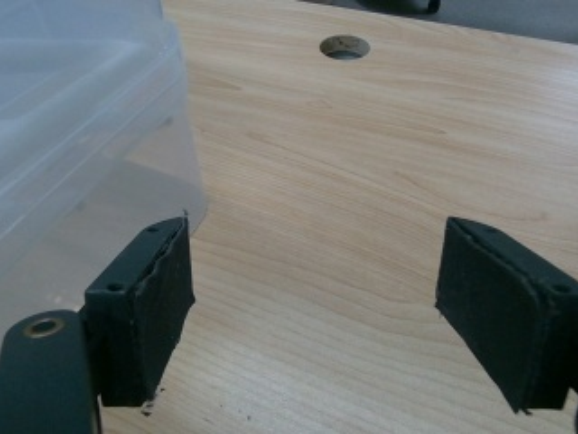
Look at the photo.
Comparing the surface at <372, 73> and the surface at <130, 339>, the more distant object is the surface at <372, 73>.
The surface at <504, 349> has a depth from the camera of 7.7 centimetres.
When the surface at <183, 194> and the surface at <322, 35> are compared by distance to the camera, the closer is the surface at <183, 194>.
